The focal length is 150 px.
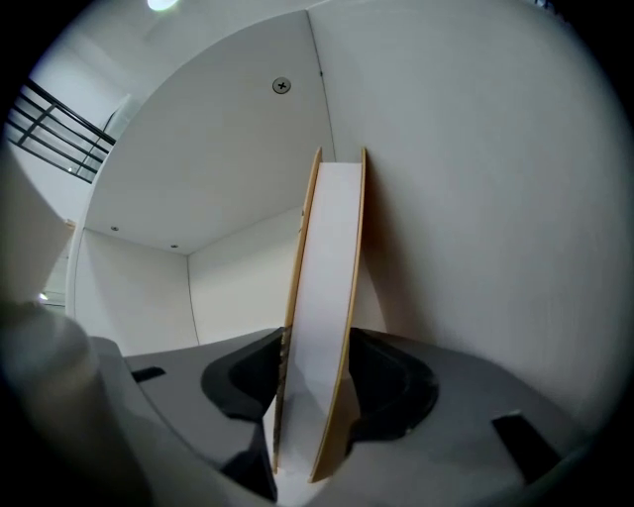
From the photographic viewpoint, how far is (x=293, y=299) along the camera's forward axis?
0.277 ft

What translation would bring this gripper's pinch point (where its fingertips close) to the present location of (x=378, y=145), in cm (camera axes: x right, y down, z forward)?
(4.0, -11.2, -3.9)

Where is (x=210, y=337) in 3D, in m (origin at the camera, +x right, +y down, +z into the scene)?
(-0.222, 0.173, 0.246)

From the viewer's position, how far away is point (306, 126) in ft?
0.408

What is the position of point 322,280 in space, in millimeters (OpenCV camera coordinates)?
(3, 15, 83)

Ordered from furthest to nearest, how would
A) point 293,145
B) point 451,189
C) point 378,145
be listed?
point 293,145, point 378,145, point 451,189

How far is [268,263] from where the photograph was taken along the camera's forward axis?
0.250 metres

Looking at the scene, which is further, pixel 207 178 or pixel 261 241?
pixel 261 241

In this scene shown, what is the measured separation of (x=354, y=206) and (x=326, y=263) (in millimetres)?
42

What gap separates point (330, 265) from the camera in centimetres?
8.3

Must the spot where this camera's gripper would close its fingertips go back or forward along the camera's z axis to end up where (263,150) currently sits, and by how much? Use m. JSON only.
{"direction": "forward", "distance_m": 0.032}

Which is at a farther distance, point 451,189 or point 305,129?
point 305,129

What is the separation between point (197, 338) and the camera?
9.95 inches

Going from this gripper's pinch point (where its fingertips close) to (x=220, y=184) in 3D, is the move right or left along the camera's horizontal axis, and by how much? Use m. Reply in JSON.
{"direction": "left", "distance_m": 0.118}

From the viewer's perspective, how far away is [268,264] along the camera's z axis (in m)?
0.249

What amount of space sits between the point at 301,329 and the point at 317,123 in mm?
181

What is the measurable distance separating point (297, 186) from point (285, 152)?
2.53 inches

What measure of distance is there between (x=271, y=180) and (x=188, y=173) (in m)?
0.105

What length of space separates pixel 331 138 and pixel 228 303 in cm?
31.1

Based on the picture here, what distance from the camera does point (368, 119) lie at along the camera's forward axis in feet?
0.210

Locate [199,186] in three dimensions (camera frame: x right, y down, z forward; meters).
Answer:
(-0.150, -0.085, 0.151)

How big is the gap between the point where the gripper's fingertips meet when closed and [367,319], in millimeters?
125

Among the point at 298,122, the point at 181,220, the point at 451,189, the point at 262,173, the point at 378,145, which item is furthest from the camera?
the point at 181,220

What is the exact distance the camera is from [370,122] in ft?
0.207

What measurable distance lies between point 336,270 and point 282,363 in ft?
0.222

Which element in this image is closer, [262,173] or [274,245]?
[262,173]

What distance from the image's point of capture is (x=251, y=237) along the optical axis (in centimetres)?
26.8
